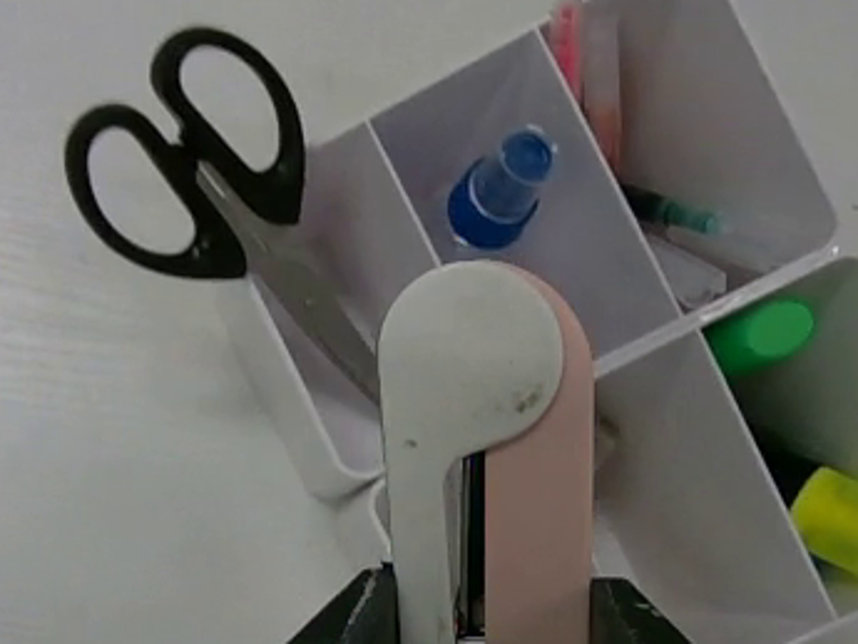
**I'm trying to tell which is farther from the camera, the white organizer tray near (690, 510) or the green highlighter near (757, 336).**
the white organizer tray

**Give me the depth of the scissors near (242, 210). Use inches.**
10.6 inches

**From the white organizer tray near (690, 510), how far is the green highlighter near (757, 336) (inches)?**
2.8 inches

**Width across the green highlighter near (757, 336), please. Use inches.**
0.7 inches

**How much length does the green highlighter near (757, 336) have (inches)?**
1.1 inches

